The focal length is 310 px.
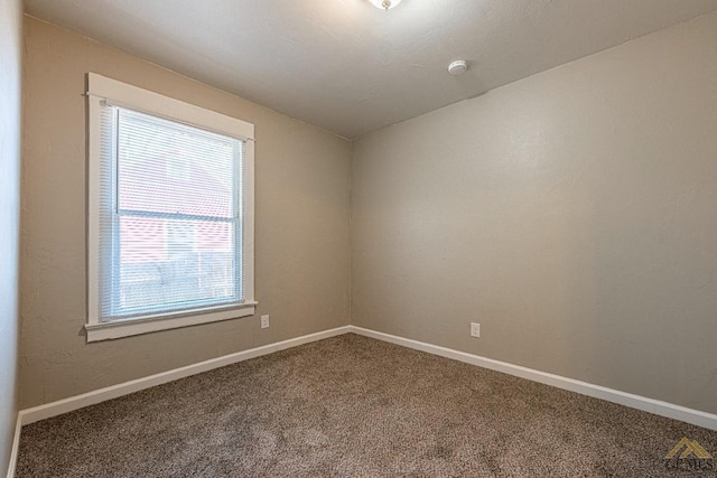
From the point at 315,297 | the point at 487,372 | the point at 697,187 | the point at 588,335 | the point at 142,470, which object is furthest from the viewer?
the point at 315,297

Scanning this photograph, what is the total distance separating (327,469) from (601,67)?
2906 mm

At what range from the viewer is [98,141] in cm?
198

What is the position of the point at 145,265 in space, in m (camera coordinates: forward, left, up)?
(2.18, 1.51, -0.19)

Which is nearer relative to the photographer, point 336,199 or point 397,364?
point 397,364

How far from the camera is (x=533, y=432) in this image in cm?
167

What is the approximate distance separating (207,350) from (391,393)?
1528 mm

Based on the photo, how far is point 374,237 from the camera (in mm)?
3471

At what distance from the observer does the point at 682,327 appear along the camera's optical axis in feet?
5.89

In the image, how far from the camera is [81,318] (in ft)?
6.37

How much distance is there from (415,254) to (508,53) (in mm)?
1808

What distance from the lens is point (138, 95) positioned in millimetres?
2145

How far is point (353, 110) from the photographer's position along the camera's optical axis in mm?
2971

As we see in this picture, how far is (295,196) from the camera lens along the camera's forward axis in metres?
3.18

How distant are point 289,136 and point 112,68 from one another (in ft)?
4.70

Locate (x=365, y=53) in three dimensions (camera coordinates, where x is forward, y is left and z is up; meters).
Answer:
(2.10, -0.05, 1.27)

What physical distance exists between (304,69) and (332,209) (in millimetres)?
1552

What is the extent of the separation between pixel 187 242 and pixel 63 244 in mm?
710

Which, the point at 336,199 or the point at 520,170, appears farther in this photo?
the point at 336,199

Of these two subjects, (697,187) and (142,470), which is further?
(697,187)

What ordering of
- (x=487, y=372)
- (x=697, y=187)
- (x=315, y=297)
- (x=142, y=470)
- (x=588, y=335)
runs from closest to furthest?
(x=142, y=470)
(x=697, y=187)
(x=588, y=335)
(x=487, y=372)
(x=315, y=297)

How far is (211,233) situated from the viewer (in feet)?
8.43

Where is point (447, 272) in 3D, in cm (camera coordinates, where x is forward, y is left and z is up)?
(286, -83, -31)
